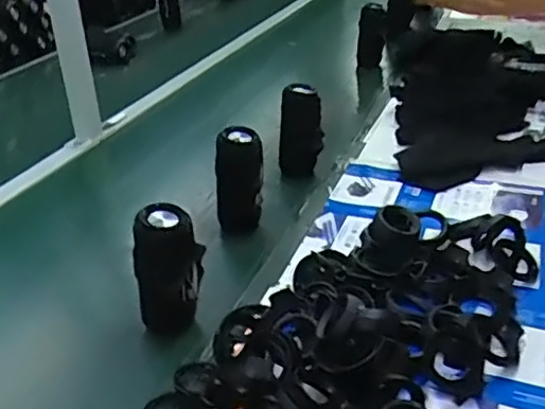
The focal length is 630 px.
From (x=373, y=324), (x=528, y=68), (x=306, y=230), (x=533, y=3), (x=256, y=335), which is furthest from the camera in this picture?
(x=533, y=3)

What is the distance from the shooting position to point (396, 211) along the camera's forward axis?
0.817m

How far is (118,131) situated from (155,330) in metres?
0.707

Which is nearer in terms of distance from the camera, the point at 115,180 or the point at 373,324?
the point at 373,324

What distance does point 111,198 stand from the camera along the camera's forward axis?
1.326m

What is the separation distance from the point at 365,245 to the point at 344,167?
1.003ft

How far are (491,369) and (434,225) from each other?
25.4 centimetres

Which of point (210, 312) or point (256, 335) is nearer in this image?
point (256, 335)

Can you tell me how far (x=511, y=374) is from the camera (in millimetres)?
645

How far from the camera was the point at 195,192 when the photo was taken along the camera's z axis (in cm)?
112.3

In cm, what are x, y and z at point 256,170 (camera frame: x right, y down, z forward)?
(-2.4, -5.1, 92.4)

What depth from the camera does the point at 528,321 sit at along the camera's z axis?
0.714m

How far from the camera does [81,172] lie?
1292 millimetres

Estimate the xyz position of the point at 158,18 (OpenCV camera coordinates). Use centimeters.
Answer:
(-41.0, -66.9, 225.0)

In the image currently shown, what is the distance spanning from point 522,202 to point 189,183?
1.891ft

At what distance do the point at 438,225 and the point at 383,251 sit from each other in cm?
10.7

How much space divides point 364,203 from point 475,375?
0.381 metres

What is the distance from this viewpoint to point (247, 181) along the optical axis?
3.063 feet

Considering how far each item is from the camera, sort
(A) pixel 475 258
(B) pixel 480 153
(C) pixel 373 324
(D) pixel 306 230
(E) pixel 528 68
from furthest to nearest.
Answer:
(E) pixel 528 68 > (B) pixel 480 153 > (D) pixel 306 230 > (A) pixel 475 258 > (C) pixel 373 324

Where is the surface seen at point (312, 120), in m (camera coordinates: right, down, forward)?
(0.065, -0.137, 1.023)

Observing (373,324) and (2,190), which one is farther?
(2,190)

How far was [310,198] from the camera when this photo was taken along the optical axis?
0.972 meters

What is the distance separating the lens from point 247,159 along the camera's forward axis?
0.910 metres
